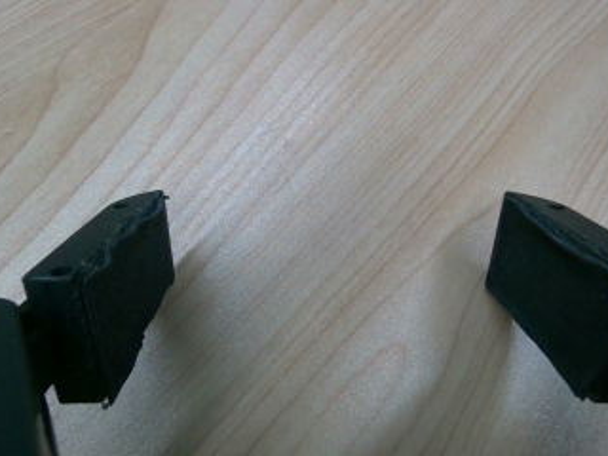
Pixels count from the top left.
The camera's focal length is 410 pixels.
[request] how far apart the surface at (570,86) and the surface at (595,76)
Report lengths in cm.
[reply] 1.0
[request] whats closer to the camera the surface at (206,40) or the surface at (297,418)
[reply] surface at (297,418)
[request] The surface at (375,327) to the surface at (206,40), how far? Report lengths in cm.
[reply] 10.4
[request] I want to know how far the surface at (595,76) is from the camera. Report lengths in cm.
[reply] 12.9
